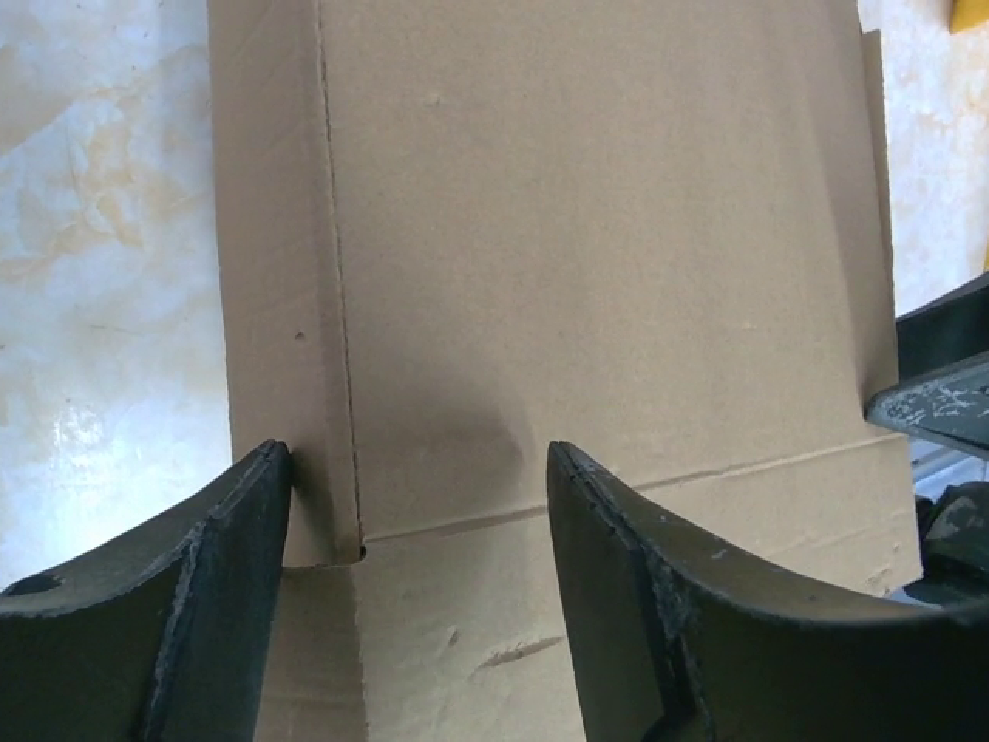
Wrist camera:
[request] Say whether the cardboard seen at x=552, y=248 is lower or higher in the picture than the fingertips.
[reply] Higher.
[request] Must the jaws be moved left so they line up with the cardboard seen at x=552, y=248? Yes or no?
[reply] No.
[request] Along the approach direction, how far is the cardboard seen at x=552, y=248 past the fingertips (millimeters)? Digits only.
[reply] 51
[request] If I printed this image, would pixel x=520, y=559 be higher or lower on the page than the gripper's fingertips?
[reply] Lower.
